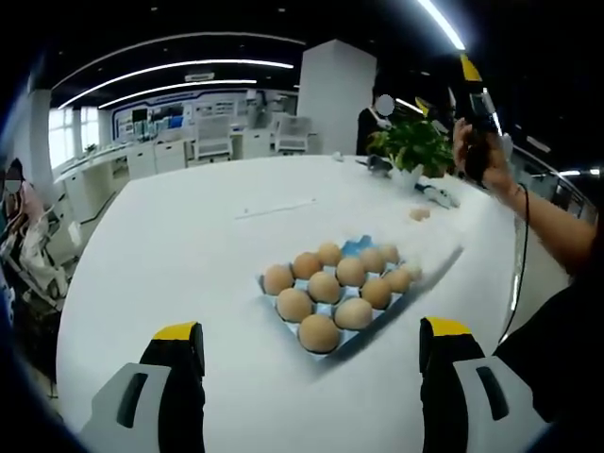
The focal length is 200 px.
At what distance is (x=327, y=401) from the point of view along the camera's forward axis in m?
0.156

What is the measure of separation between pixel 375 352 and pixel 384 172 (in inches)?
35.39

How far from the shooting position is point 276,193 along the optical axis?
0.602 metres

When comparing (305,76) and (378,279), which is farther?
(305,76)

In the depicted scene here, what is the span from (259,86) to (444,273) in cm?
700.9

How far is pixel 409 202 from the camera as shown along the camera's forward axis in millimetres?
673

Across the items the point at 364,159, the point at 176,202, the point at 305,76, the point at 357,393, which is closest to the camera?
the point at 357,393

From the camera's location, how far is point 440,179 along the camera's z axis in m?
1.190

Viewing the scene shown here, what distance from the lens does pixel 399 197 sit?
2.290 ft

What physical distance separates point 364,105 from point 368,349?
3773mm

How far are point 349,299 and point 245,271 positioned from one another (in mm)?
178

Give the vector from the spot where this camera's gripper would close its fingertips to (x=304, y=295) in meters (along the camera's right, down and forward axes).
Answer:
(-0.002, 0.027, 0.106)

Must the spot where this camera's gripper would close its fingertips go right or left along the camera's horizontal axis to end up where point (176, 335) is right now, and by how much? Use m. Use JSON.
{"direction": "left", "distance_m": 0.066}

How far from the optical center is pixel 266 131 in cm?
237.5

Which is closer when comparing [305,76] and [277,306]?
[277,306]

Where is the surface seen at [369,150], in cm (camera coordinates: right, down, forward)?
(28.9, -37.6, 86.3)

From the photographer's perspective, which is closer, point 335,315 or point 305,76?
point 335,315

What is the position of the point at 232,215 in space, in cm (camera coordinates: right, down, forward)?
(-18.6, -3.6, 46.9)

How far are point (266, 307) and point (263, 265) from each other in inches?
3.46

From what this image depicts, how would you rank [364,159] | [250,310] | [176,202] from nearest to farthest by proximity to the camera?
[250,310] < [176,202] < [364,159]

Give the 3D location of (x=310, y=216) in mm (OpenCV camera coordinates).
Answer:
(4, -34, 499)

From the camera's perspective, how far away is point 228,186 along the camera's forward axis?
0.631 meters

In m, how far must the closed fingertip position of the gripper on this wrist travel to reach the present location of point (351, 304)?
0.112

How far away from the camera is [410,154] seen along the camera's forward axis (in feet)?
2.247

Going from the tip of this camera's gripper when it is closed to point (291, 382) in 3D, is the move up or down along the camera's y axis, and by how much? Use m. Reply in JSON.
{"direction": "down", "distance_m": 0.118}

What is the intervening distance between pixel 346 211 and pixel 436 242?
26.1 cm

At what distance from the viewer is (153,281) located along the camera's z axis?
25.9 cm
